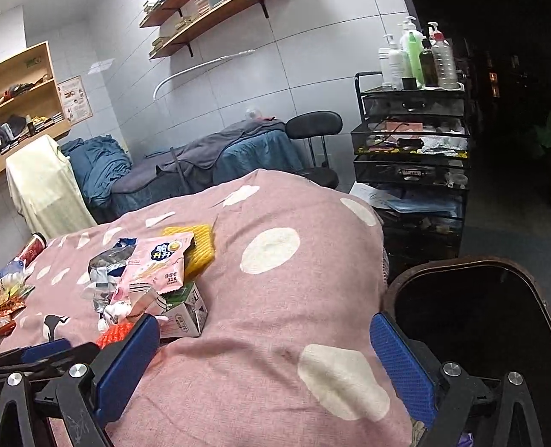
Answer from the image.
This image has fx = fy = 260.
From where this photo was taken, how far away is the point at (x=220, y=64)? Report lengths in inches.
57.9 in
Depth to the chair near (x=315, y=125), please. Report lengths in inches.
49.1 in
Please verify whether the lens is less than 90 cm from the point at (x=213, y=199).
yes
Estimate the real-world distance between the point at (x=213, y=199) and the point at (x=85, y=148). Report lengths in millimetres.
2494 mm
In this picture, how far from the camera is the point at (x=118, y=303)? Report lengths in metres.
0.226 m
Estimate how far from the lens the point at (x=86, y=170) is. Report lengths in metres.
1.957 m
